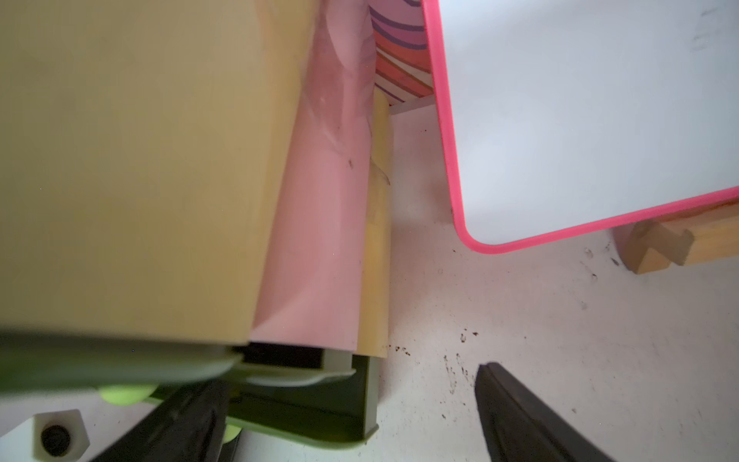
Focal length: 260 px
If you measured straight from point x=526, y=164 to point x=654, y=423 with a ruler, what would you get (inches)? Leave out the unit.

6.0

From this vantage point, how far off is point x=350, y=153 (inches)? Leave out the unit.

4.2

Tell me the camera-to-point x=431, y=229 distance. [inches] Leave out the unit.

8.9

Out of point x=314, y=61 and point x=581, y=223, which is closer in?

point x=314, y=61

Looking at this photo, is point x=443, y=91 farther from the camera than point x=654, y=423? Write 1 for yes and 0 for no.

0

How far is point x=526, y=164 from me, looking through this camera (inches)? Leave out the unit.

4.9

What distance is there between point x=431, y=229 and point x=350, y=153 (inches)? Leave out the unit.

5.5

